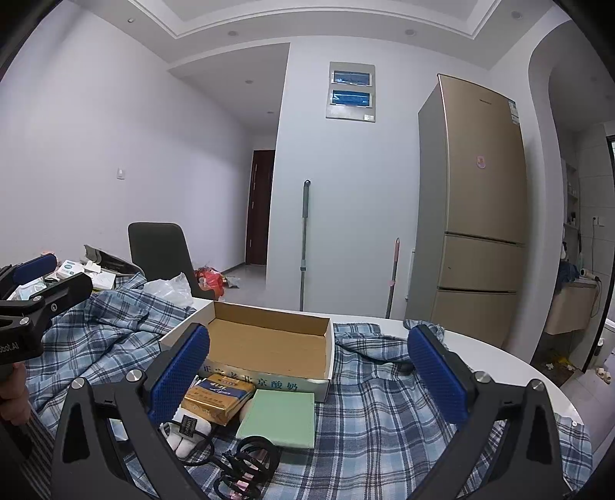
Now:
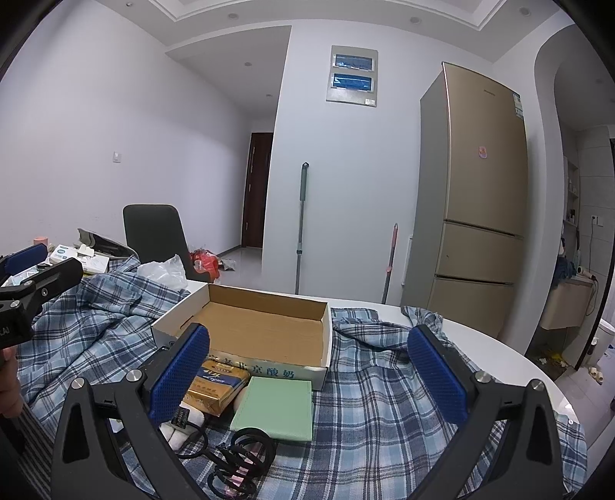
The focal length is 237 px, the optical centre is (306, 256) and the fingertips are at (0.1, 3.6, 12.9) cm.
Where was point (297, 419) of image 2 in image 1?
[301, 428]
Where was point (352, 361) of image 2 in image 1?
[354, 374]
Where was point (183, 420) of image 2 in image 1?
[191, 429]
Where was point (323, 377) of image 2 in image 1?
[326, 389]
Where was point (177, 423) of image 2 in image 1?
[184, 432]
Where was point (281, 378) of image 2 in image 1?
[285, 390]
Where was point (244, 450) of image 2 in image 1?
[249, 457]
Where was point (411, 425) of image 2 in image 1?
[412, 433]
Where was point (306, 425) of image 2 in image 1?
[309, 434]
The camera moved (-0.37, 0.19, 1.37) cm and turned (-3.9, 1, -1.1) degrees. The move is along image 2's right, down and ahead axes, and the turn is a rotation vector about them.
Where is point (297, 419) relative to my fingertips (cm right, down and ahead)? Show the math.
In image 1: (301, 428)
Lens distortion: too large to triangulate
Depth by eye ≈ 17.6 cm
Right of the camera ≈ -0.8 cm
Down from the camera ≈ 14.6 cm
From the fingertips = (right, down, depth) - fingertips = (-0.8, 14.6, 17.6) - (0.1, 3.6, 12.9) = (-0.9, 11.0, 4.7) cm
Between the fingers? no
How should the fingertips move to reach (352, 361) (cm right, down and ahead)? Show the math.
In image 1: (354, 374)
Lens distortion: too large to triangulate
Depth by eye ≈ 32.2 cm
Right of the camera ≈ 6.9 cm
Down from the camera ≈ 15.4 cm
From the fingertips = (right, down, depth) - fingertips = (6.9, 15.4, 32.2) - (0.1, 3.6, 12.9) = (6.8, 11.8, 19.3) cm
Between the fingers? no
